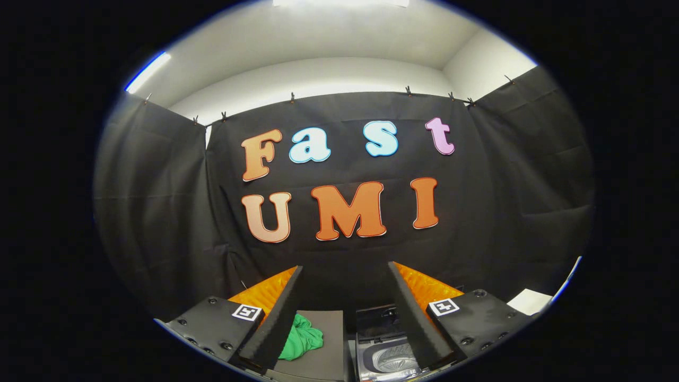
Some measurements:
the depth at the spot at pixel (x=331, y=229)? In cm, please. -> About 92.1 cm from the camera.
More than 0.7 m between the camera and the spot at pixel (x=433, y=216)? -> Yes
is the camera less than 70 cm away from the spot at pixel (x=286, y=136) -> No
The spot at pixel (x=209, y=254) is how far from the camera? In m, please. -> Roughly 0.761 m from the viewpoint.
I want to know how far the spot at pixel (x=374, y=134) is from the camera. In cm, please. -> Roughly 93.0 cm.
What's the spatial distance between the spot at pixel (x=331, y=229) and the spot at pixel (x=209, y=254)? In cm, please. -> It comes to 78.4 cm.
